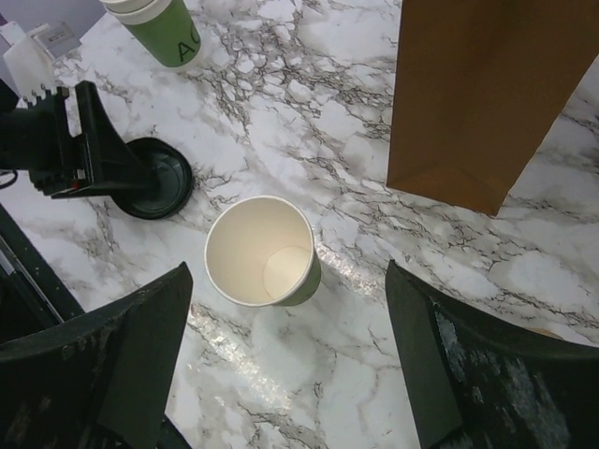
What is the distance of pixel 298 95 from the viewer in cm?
45.4

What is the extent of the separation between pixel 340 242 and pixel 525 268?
174 mm

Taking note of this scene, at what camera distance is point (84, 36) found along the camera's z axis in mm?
585

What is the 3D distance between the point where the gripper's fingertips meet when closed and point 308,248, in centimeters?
22.9

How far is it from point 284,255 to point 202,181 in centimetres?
14.4

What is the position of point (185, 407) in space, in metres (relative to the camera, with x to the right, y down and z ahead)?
(-0.116, 0.181, 0.365)

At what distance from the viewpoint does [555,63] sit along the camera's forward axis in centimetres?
18.5

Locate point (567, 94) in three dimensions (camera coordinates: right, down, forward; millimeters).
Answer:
(141, -70, 193)

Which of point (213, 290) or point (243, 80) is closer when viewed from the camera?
point (213, 290)

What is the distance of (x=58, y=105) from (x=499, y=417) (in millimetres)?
398

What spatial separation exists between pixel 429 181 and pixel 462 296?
0.374 ft

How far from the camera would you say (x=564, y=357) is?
48 millimetres

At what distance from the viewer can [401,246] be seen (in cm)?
36.7

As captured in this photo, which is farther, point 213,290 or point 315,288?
point 213,290

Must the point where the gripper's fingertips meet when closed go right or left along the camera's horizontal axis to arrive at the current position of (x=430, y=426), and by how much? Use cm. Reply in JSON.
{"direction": "right", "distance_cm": 4.1}

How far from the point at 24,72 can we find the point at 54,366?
0.390 metres

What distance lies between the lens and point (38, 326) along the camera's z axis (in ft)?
1.409

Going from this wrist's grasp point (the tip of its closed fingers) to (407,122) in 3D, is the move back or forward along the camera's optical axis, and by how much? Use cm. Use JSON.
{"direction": "forward", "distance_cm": 12.4}

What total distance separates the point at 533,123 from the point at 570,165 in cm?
17.7

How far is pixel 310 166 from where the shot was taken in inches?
16.51

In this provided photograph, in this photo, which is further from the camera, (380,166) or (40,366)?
(380,166)

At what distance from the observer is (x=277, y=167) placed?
42.8 cm

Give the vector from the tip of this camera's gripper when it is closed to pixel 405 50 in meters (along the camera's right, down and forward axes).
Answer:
(0.065, -0.119, 0.058)

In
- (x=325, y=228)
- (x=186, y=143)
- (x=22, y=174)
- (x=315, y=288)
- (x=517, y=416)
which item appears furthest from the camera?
(x=22, y=174)

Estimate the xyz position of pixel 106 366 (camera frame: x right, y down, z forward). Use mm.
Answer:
(-45, 32, 85)

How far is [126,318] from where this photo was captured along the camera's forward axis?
9.5cm

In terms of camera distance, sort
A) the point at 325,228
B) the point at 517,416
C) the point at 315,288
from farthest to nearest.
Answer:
the point at 325,228 → the point at 315,288 → the point at 517,416
